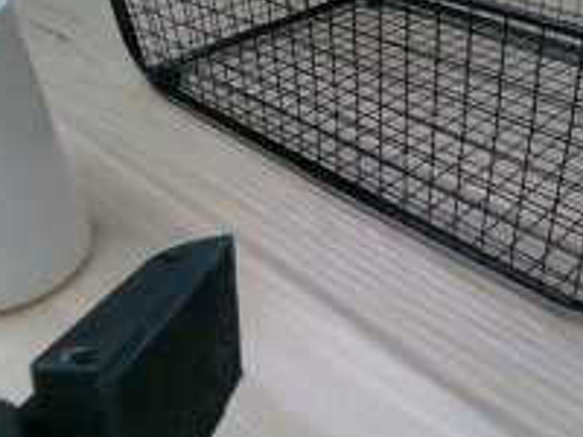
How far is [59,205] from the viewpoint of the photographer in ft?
0.835

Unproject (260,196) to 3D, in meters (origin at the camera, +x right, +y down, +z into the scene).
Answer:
(-0.013, -0.010, 0.300)

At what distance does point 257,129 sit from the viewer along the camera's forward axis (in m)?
0.348

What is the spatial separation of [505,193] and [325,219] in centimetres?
8.3

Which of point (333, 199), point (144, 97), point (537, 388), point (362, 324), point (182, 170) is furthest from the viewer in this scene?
point (144, 97)

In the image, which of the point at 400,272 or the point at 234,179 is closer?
the point at 400,272

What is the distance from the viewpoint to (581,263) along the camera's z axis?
0.225m

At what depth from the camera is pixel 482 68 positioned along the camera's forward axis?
38.1 cm

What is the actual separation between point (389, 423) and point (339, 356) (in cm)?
3.2

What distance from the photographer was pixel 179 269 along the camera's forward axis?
8.8cm

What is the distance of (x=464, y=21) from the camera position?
44.5 centimetres

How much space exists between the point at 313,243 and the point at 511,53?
0.713 ft

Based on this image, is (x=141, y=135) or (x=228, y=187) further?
(x=141, y=135)

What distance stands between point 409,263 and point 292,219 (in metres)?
0.058

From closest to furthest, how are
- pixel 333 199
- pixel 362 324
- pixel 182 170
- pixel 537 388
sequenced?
1. pixel 537 388
2. pixel 362 324
3. pixel 333 199
4. pixel 182 170

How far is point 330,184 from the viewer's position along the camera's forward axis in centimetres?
29.1

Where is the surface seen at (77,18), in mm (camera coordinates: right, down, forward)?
(-155, -148, 509)

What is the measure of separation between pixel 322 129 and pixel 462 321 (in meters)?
0.150

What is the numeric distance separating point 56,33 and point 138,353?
18.29 inches

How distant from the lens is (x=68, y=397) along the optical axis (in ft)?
0.218

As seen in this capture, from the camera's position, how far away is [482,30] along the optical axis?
16.95 inches

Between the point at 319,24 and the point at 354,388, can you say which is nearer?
the point at 354,388

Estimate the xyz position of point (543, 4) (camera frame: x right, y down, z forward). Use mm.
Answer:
(192, -165, 461)
